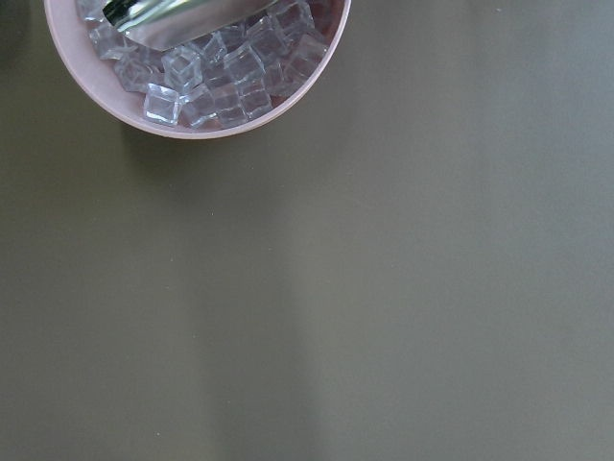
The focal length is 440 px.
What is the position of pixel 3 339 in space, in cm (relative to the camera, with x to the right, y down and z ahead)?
(-27.6, 10.0, 40.0)

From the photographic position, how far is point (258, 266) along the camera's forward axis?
0.378 meters

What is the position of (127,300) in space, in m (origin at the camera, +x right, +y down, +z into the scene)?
(-0.159, 0.062, 0.389)

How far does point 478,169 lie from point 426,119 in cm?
5.8

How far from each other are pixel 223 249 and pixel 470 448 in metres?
0.268

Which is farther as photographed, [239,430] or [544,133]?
[239,430]

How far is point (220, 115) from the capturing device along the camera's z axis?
1.062 ft

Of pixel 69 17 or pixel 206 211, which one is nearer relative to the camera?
pixel 69 17

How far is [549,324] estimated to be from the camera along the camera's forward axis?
36.1 centimetres

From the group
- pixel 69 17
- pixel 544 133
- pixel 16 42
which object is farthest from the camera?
pixel 16 42

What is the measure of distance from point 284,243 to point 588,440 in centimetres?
29.9

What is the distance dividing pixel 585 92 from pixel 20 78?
47.2 centimetres

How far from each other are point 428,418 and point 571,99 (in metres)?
0.284

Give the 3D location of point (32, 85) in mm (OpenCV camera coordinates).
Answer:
(-241, -125, 385)

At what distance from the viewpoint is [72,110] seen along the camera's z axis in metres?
0.384

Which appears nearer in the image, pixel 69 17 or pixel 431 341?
pixel 69 17

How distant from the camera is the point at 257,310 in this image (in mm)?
380

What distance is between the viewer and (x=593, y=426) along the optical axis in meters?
0.363

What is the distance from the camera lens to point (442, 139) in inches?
14.18

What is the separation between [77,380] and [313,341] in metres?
0.216

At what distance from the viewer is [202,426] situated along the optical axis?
390 millimetres

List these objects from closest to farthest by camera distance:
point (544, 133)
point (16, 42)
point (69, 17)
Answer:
point (69, 17) → point (544, 133) → point (16, 42)

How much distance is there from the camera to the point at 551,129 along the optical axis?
353 millimetres
